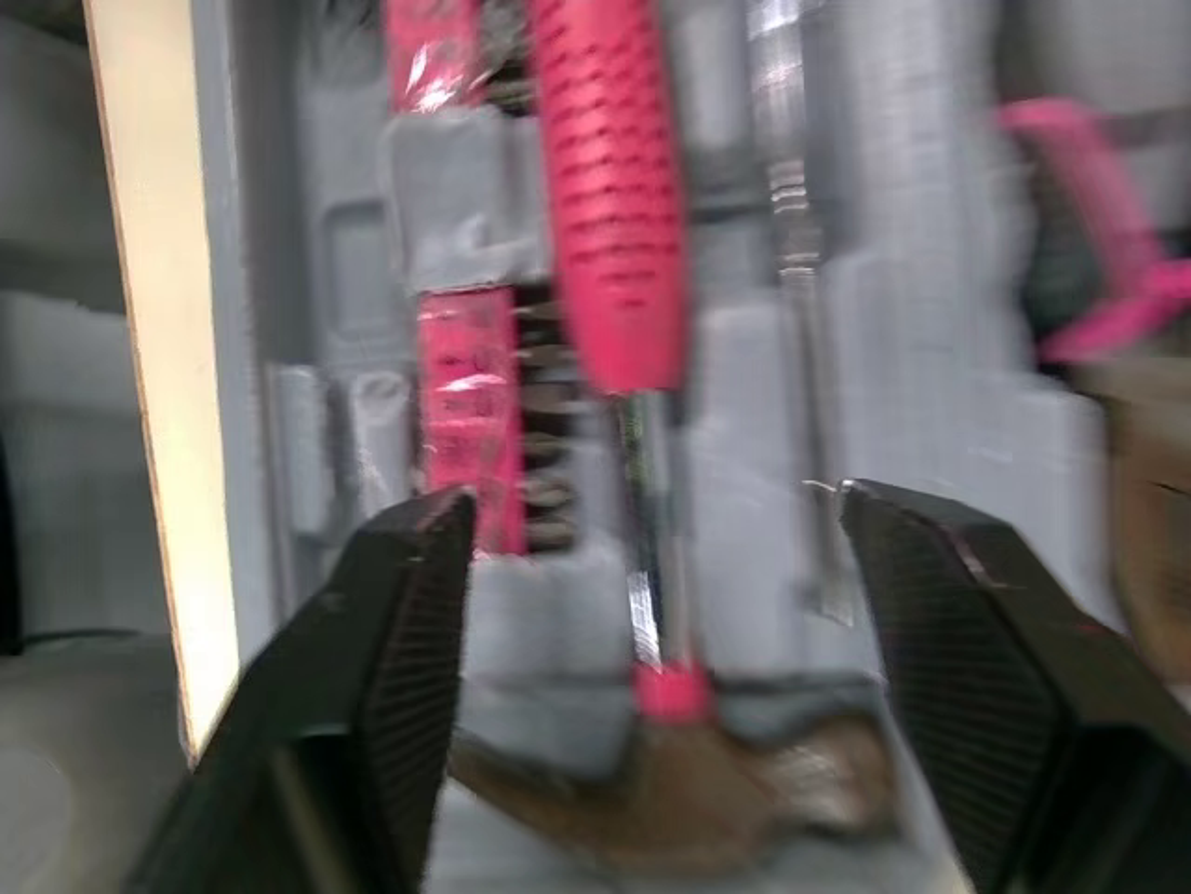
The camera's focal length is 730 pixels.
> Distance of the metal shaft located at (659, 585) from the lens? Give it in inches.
5.0 inches
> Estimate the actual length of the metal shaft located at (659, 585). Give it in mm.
46 millimeters
